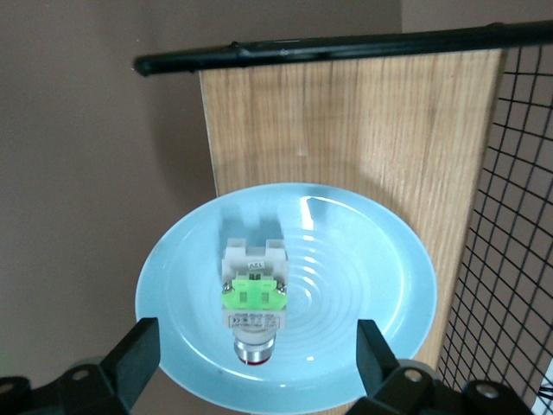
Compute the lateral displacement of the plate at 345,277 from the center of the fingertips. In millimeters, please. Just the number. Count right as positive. +53
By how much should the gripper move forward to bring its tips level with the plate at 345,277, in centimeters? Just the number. 5.4
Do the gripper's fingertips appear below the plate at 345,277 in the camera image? yes
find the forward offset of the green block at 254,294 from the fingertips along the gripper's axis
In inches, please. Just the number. 0.8
